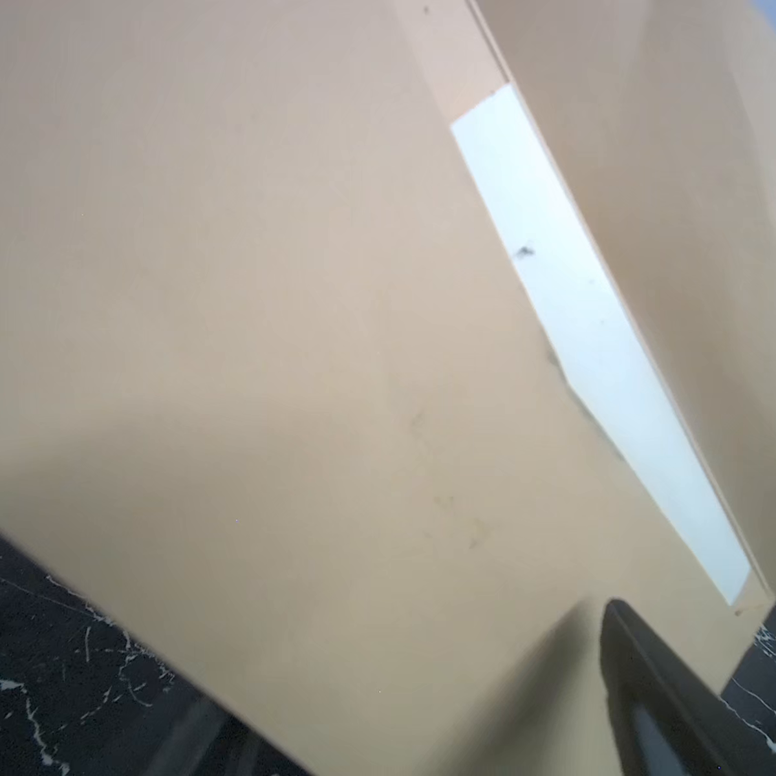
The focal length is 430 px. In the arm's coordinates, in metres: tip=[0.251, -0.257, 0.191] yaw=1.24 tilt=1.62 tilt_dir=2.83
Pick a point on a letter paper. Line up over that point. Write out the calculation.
Letter paper: pixel (590, 337)
Going straight down, the gripper lands at: (441, 623)
Offset right in the picture ~ 0.016 m
Offset up in the picture ~ 0.021 m
Picture right, in the arm's axes = (cos(yaw), sin(yaw)) = (cos(1.24), sin(1.24)) = (0.325, 0.946)
Picture up, in the arm's axes = (-sin(yaw), cos(yaw)) = (-0.946, 0.325)
Move = offset right * picture right + offset up * picture up = 0.016 * (0.325, 0.946) + 0.021 * (-0.946, 0.325) = (-0.015, 0.022) m
New position = tip + move = (0.251, -0.257) + (-0.015, 0.022) = (0.236, -0.235) m
Distance to move = sqrt((-0.015)**2 + 0.022**2) = 0.027 m
Lined up before the move (within 0.02 m)? 0.027 >= 0.02, so no
